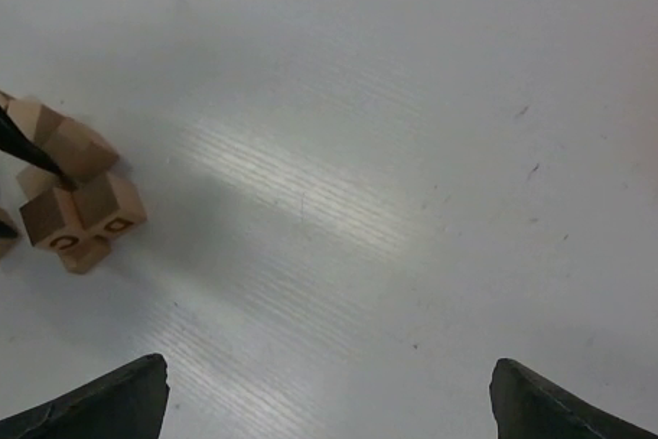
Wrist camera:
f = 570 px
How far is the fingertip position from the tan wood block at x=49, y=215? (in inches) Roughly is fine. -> 11 in
